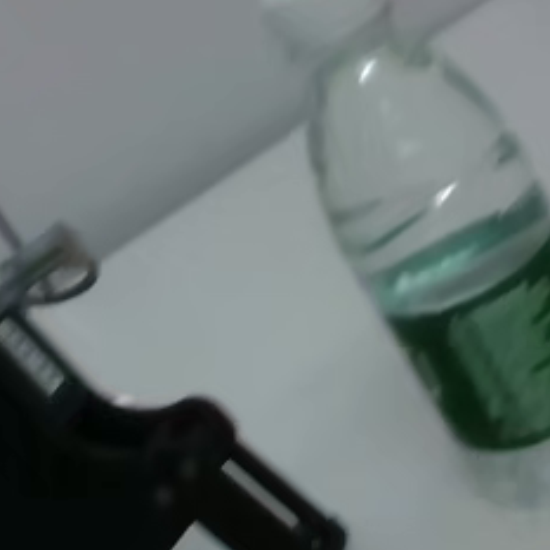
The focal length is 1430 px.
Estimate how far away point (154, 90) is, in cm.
84.1
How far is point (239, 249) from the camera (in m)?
0.739
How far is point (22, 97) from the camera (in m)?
0.817
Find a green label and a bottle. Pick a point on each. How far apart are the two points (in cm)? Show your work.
Green label: at (518, 362), depth: about 40.3 cm
Bottle: at (444, 227), depth: about 39.0 cm
Gap across the image: about 4.3 cm
Depth gap = 40.3 - 39.0 = 1.3 cm
Straight-line distance = sqrt(gap across the image^2 + depth gap^2) = sqrt(4.3^2 + 1.3^2) = 4.5 cm
